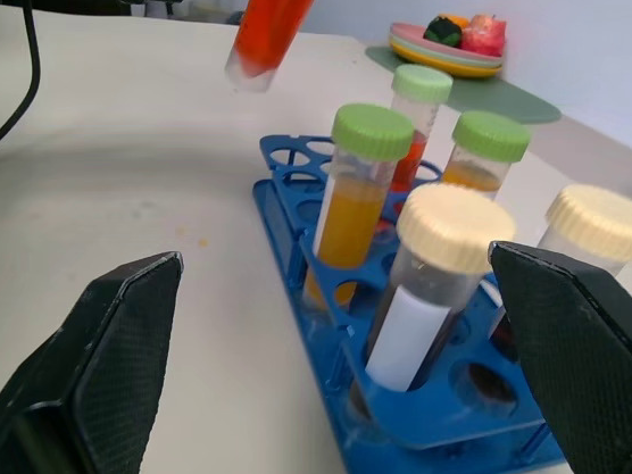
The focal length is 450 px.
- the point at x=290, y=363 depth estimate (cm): 22.4
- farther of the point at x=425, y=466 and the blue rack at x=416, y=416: point at x=425, y=466
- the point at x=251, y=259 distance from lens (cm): 28.2
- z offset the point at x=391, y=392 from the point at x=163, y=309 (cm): 8.4
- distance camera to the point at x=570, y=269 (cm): 7.8
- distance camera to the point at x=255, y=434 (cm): 18.9
